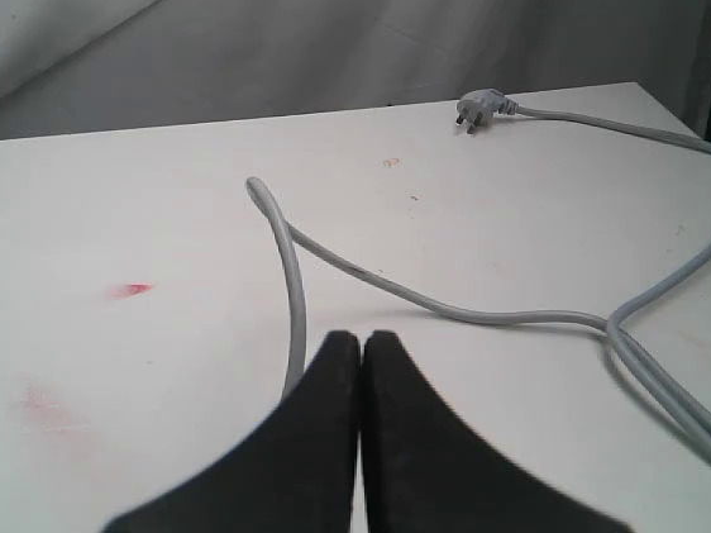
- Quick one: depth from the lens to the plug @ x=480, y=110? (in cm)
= 59.6
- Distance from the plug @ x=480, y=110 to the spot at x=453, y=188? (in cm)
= 11.6
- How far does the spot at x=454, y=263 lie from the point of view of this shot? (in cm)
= 44.3
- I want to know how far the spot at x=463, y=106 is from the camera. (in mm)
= 607
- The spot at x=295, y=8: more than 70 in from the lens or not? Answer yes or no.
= no
